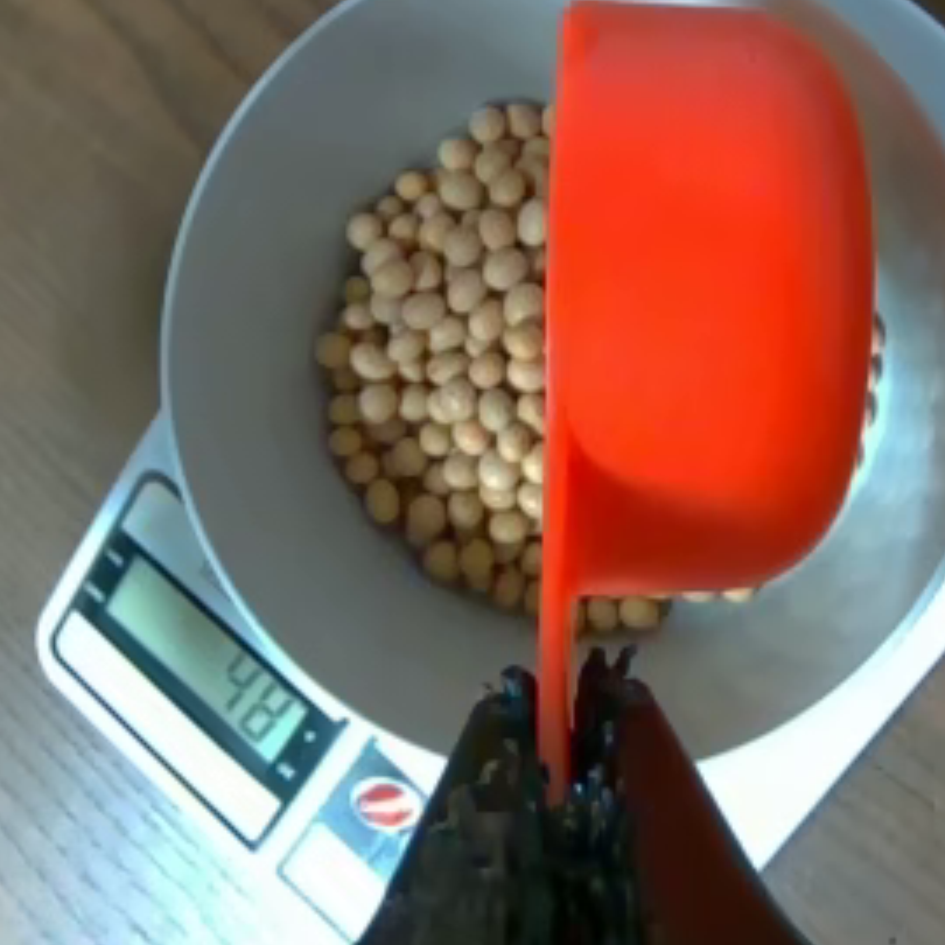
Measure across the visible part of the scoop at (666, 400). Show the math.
True size ≈ 2.6 cm
Edge pixels: (551, 398), (859, 406)
Size in the image = √((859 − 551)² + (406 − 398)²) = 308 px
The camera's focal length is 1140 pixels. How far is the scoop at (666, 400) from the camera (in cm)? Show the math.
Depth = focal length × true size / size in the image = 1140 × 2.6 / 308 = 9.6 cm
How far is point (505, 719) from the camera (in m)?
0.09
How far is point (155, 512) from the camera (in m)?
0.24
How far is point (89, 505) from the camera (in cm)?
27.3
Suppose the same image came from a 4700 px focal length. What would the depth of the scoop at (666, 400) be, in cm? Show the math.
Depth = focal length × true size / size in the image = 4700 × 2.6 / 308 = 39.7 cm
